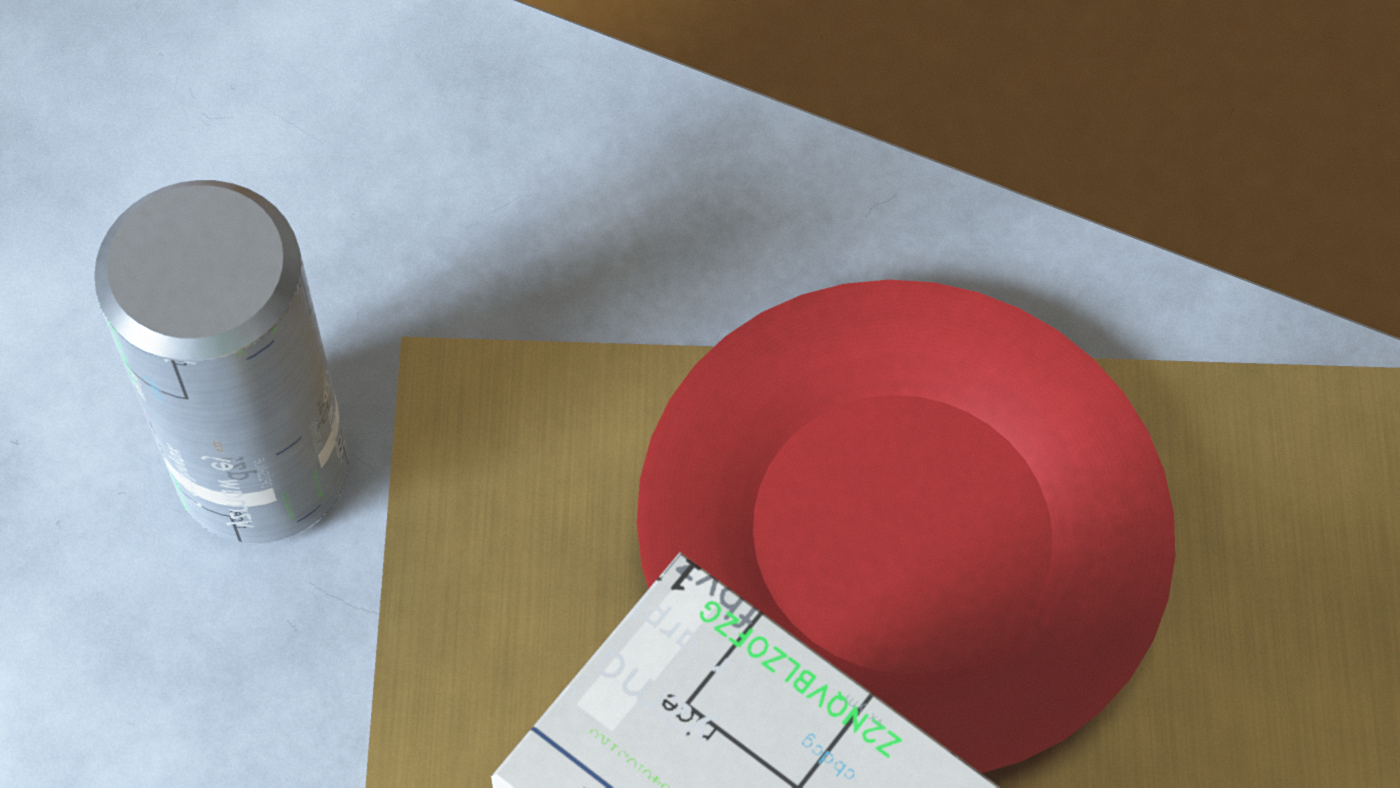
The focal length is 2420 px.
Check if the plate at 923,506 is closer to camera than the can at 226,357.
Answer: No.
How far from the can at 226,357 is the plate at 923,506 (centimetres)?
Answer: 23.0cm.
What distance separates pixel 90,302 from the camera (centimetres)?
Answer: 76.6cm.
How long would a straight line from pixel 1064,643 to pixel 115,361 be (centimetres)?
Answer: 30.6cm.
